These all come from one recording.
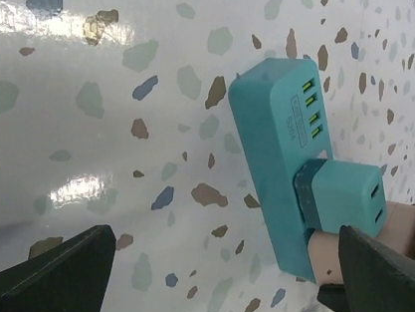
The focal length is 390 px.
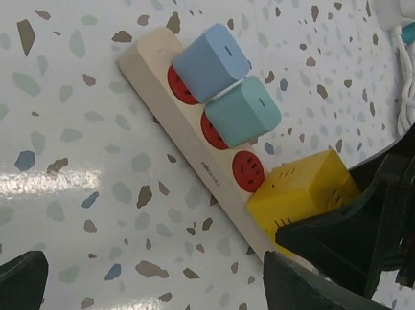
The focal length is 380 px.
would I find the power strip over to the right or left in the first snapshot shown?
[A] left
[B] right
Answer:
B
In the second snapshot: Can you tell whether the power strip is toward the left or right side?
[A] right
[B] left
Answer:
B
